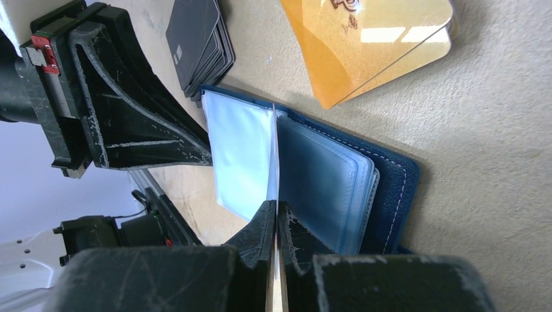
Camera distance of the point at x=51, y=83? Tell me briefly.

Estimated at 15.3 centimetres.

Quick check: how far is the point at x=51, y=83 from the point at x=457, y=190? Tell me briefly.

About 20.2 centimetres apart.

Out of the point at x=301, y=214 and the point at x=457, y=190, which one is the farther away? Tell me briefly.

I think the point at x=301, y=214.

How far is the point at x=40, y=229 from where the picture was taken? Tell me briefly.

I'd say 61.7 centimetres.

